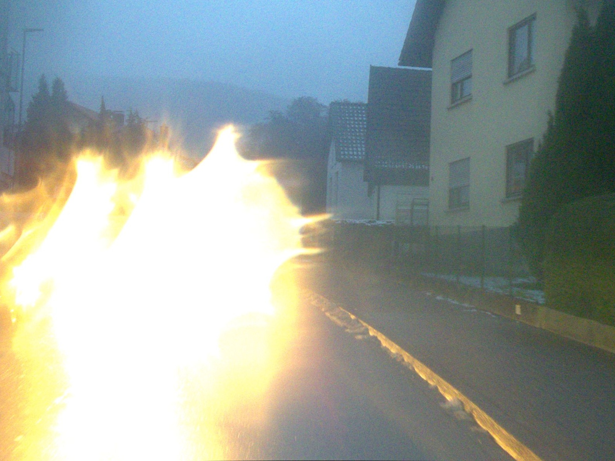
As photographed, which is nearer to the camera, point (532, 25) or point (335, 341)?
point (335, 341)

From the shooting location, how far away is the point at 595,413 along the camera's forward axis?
1008cm

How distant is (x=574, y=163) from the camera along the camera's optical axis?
72.8ft

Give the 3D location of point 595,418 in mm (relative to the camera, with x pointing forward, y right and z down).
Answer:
(9579, 2096, 1357)

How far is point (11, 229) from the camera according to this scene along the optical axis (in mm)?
16709

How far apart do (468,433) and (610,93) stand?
13.8 m

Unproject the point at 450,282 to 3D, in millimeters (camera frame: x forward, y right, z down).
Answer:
(24515, 2664, 960)

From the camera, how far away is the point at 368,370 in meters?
13.3

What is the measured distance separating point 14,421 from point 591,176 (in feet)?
46.4

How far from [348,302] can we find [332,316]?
4.74 ft

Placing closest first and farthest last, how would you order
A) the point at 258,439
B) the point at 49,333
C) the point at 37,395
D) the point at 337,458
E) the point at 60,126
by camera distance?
the point at 337,458
the point at 258,439
the point at 37,395
the point at 49,333
the point at 60,126

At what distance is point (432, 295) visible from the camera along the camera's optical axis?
2454 centimetres

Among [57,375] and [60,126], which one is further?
[60,126]

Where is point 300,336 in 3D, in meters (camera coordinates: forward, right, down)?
(16.68, -0.10, 1.34)

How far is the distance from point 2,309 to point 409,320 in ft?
18.2

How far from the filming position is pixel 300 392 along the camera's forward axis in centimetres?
1155

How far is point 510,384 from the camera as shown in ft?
38.7

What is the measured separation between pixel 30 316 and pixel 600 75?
11.3 meters

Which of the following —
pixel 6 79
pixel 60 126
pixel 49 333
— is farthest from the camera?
pixel 60 126

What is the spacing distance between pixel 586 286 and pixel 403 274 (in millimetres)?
14423

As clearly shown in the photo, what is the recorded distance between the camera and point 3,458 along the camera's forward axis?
8.12 metres

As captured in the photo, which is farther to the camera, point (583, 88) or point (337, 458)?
point (583, 88)

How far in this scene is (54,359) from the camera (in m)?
13.5
